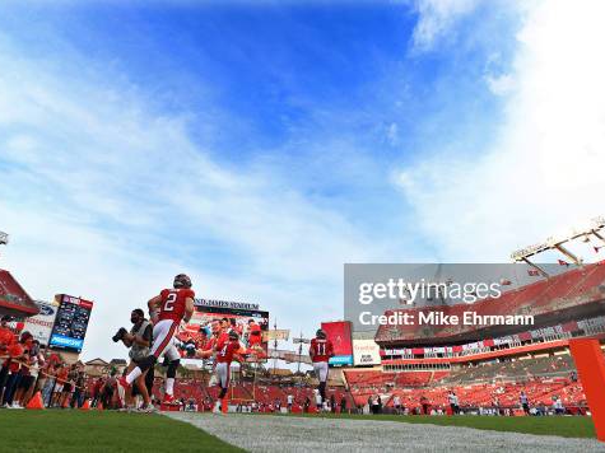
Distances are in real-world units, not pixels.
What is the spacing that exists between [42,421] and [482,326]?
61.4m

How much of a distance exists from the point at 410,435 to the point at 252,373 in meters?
54.2

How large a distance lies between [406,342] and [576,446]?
6568 cm

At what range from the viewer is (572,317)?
47996 millimetres

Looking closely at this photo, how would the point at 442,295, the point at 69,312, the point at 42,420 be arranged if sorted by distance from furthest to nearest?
1. the point at 442,295
2. the point at 69,312
3. the point at 42,420

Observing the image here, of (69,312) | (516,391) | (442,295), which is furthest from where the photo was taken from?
(442,295)

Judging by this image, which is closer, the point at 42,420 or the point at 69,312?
the point at 42,420

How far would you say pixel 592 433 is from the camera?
5.28 metres

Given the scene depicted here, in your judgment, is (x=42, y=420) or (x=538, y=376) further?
(x=538, y=376)

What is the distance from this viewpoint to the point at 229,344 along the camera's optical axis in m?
12.4

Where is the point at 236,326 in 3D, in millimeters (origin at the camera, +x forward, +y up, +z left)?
(46581, -11243, 7517)

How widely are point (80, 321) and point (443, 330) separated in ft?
172

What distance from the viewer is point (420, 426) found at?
5865mm

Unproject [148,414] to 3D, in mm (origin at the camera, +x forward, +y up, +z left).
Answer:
(6685, -3075, 2529)

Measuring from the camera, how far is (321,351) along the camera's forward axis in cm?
1443

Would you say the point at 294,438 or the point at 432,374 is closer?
the point at 294,438

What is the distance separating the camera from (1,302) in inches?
1879

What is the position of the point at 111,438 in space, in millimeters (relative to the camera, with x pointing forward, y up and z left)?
(3080, -1610, 1452)

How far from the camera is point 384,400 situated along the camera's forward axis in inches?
1980

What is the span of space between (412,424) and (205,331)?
41932mm

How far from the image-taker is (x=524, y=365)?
46.8 metres

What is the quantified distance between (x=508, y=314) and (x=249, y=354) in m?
34.1

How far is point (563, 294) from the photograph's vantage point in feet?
164
